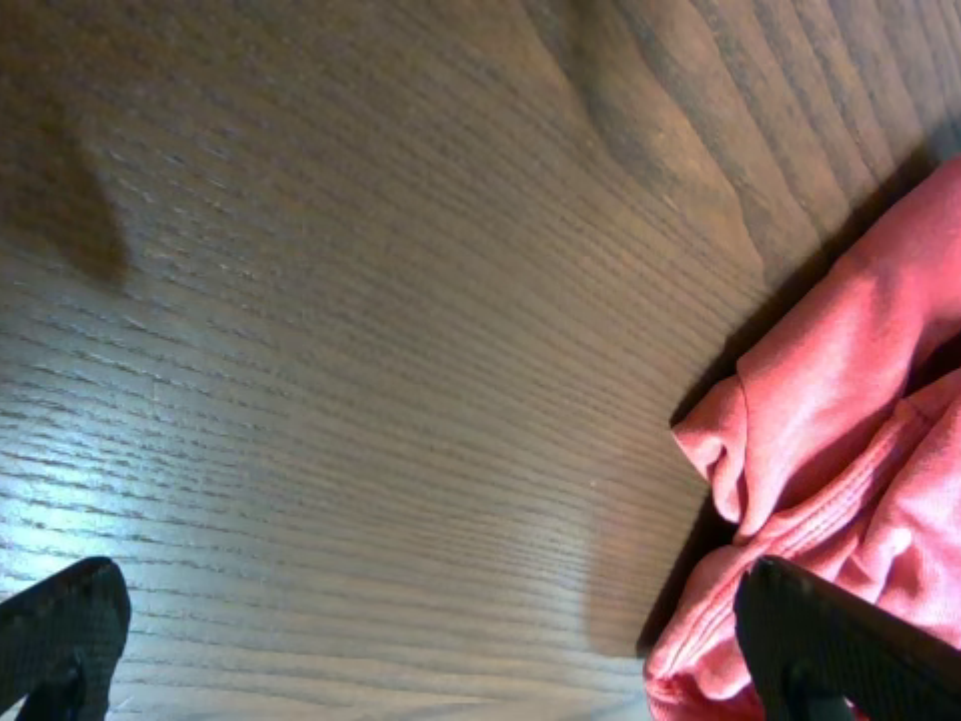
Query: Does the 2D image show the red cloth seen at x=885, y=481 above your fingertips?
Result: Yes.
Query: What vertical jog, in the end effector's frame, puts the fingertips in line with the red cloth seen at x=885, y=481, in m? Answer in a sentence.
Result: The up/down move of the end effector in its own frame that lines it up with the red cloth seen at x=885, y=481 is 0.064 meters down.
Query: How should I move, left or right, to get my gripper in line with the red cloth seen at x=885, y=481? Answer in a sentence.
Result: The red cloth seen at x=885, y=481 lies to the gripper's right.
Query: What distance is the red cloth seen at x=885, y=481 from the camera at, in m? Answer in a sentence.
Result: Along the camera's viewing axis, the red cloth seen at x=885, y=481 is 0.224 meters out.
